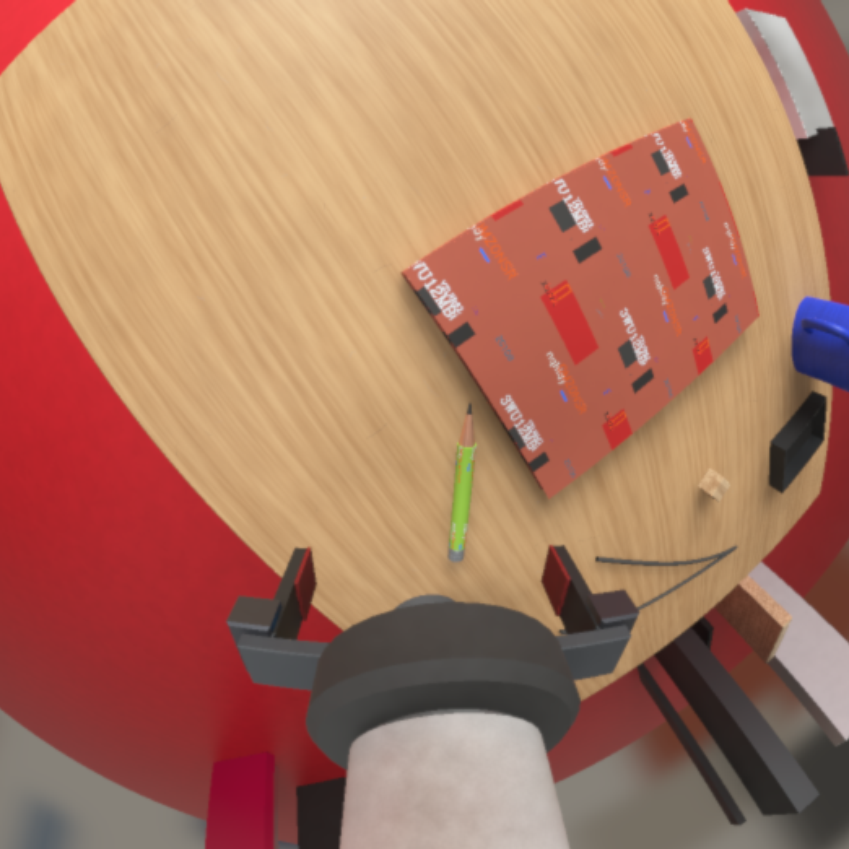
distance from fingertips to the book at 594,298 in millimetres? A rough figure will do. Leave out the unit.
163
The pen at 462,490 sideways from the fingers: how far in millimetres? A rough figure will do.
22 right
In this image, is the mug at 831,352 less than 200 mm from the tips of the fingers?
Nope.
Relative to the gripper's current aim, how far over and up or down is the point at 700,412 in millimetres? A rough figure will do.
220 right / 40 up
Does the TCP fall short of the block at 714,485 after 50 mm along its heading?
Yep.
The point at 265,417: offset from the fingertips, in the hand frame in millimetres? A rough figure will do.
85 left / 48 up / 62 forward
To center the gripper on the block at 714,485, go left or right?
right
